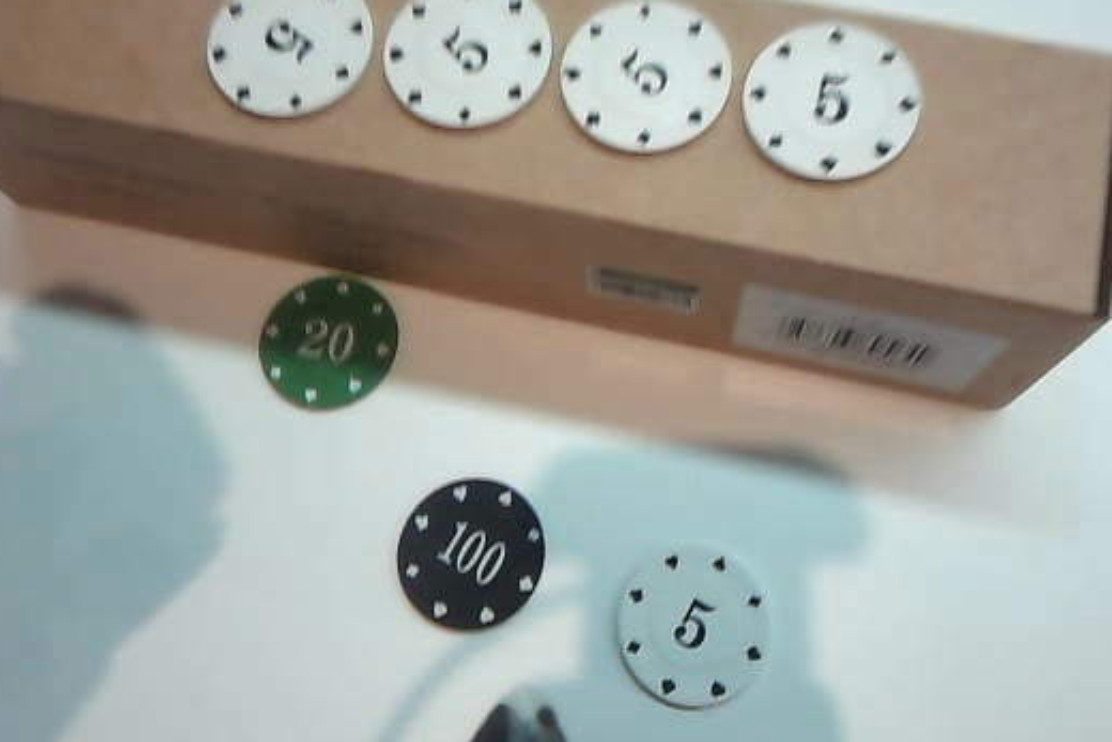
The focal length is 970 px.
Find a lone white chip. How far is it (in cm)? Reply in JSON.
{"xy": [696, 625], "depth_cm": 24.6}
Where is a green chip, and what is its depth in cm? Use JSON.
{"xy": [328, 341], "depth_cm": 27.3}
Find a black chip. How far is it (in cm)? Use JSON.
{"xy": [471, 550], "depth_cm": 25.4}
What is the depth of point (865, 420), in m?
0.261
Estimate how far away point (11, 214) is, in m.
0.292
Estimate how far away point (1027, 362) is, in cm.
22.6
